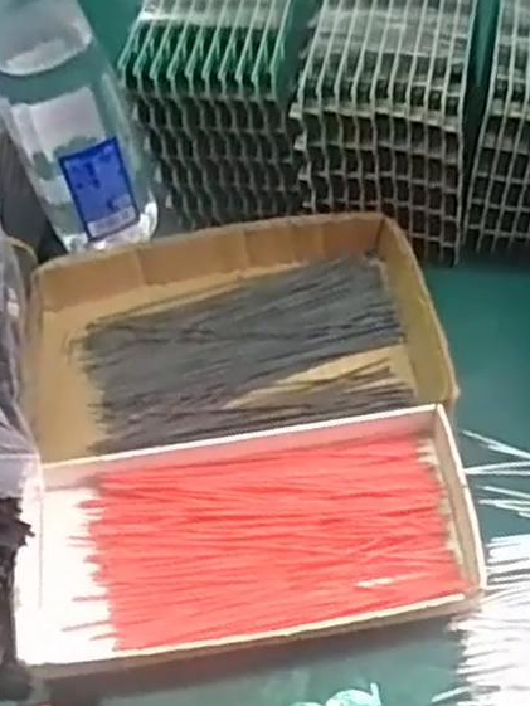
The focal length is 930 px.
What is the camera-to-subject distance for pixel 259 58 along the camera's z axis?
0.440 metres

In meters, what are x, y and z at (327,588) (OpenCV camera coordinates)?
(0.026, 0.098, 0.380)

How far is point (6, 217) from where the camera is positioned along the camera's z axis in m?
0.494

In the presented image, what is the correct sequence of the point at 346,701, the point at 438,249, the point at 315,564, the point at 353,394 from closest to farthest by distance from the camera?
the point at 346,701 < the point at 315,564 < the point at 353,394 < the point at 438,249

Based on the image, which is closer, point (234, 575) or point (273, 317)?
point (234, 575)

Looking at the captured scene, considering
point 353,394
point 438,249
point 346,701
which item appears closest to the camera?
point 346,701

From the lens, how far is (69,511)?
16.36 inches

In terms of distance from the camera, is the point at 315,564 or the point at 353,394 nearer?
the point at 315,564

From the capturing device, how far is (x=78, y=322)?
473mm

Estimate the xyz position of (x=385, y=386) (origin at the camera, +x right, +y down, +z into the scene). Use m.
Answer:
(0.056, 0.016, 0.434)

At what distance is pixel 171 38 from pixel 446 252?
0.164 metres

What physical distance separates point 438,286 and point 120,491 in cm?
18.8

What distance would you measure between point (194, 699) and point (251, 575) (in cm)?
5.5

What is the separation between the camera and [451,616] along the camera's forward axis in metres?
0.356

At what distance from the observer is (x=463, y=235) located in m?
0.474

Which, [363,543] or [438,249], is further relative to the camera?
[438,249]

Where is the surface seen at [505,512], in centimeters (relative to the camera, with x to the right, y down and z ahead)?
(10.4, 6.9, 39.2)

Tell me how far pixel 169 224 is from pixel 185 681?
245mm

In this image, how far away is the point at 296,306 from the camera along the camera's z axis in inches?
18.08

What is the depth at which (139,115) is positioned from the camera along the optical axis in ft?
1.532

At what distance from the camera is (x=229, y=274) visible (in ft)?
1.578

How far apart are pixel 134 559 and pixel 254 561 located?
5.2 cm

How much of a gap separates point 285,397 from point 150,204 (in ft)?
0.444
